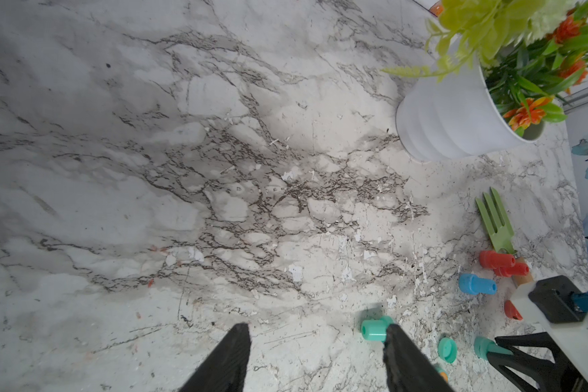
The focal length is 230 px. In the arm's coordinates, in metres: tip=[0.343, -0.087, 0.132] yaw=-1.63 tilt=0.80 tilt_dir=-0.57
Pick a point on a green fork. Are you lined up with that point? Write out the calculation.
Green fork: at (495, 219)
Spot straight below the gripper: (253, 292)
Gap right in the picture ≈ 0.389 m
Gap up in the picture ≈ 0.082 m
Picture right, in the arm's axes = (cos(yaw), sin(yaw)) = (cos(-1.63), sin(-1.63)) = (-0.059, -0.998)
Picture up, in the arm's axes = (-sin(yaw), cos(yaw)) = (0.998, -0.059)
Move = gap right · picture right + gap up · picture up = 0.389 · (-0.059, -0.998) + 0.082 · (0.998, -0.059) = (0.059, -0.393) m
New position = tip + move = (0.343, -0.087) + (0.059, -0.393) = (0.402, -0.480) m
Distance to move = √(0.059² + (-0.393)²) = 0.397 m
Lined up (within 0.02 m)? 0.397 ≥ 0.02, so no
